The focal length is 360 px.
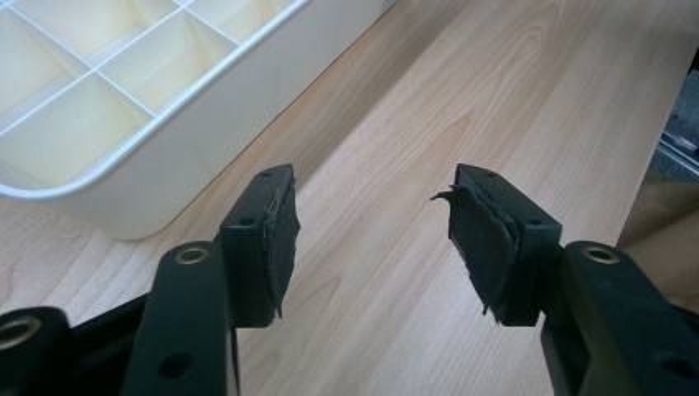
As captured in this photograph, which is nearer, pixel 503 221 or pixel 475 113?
pixel 503 221

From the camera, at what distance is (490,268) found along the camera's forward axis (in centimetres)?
8.3

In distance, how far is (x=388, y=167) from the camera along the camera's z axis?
224 mm

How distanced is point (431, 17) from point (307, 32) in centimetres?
14.0

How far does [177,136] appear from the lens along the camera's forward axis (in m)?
0.15

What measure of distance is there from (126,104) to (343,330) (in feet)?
0.52

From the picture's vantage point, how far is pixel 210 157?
184mm

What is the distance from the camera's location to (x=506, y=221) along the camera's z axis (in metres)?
0.08

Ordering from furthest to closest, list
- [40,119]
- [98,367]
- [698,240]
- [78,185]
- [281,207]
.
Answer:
1. [698,240]
2. [40,119]
3. [78,185]
4. [281,207]
5. [98,367]

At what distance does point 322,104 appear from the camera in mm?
237

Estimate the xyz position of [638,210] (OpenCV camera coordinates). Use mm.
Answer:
(230, 10, 282)

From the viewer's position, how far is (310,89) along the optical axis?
0.24 m

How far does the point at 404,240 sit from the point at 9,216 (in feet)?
0.69

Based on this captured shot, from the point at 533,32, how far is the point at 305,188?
23.1 cm

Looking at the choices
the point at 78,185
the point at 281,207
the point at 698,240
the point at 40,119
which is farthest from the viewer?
the point at 698,240

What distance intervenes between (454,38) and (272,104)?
0.520ft

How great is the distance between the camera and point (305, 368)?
175 millimetres

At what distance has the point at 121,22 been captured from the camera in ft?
0.76

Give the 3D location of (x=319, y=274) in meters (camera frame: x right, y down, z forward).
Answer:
(-0.017, 0.041, 0.194)

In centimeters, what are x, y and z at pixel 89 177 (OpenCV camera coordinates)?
(-8.8, -0.7, 12.1)

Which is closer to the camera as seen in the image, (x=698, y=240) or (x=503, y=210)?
(x=503, y=210)

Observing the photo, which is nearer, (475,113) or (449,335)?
(449,335)

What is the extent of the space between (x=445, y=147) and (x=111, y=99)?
0.19m
